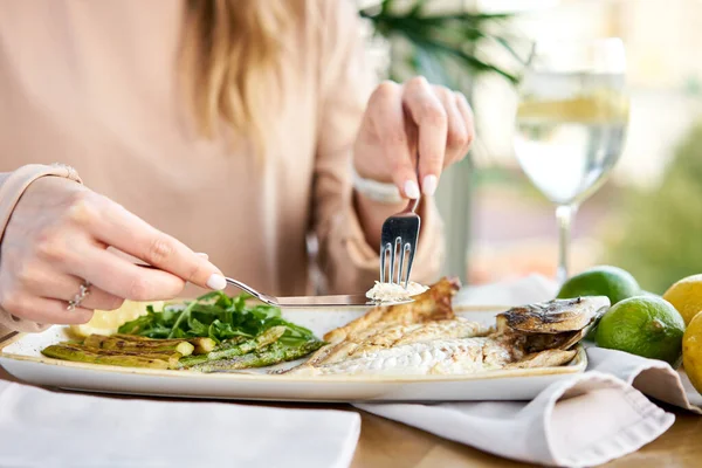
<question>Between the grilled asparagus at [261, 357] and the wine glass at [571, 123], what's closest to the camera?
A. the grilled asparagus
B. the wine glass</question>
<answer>A</answer>
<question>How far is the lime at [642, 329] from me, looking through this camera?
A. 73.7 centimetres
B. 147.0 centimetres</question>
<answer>A</answer>
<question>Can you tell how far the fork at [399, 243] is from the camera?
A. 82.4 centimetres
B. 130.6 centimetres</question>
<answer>A</answer>
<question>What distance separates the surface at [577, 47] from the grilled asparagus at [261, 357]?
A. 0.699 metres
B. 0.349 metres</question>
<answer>B</answer>
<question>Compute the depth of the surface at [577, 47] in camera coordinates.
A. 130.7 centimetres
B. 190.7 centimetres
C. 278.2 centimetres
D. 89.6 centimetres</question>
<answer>D</answer>
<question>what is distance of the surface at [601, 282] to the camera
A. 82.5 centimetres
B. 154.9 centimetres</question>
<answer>A</answer>
